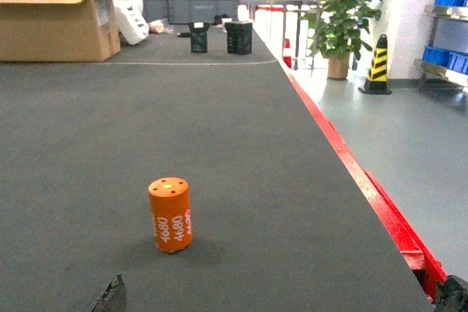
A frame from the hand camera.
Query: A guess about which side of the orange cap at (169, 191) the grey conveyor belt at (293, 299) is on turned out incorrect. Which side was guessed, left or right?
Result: Left.
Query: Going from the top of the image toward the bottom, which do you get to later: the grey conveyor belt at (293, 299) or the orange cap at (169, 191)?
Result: The grey conveyor belt.
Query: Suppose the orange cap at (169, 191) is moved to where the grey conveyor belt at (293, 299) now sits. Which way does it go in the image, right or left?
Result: Right.
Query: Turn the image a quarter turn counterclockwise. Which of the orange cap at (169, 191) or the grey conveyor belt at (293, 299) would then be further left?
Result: The orange cap.
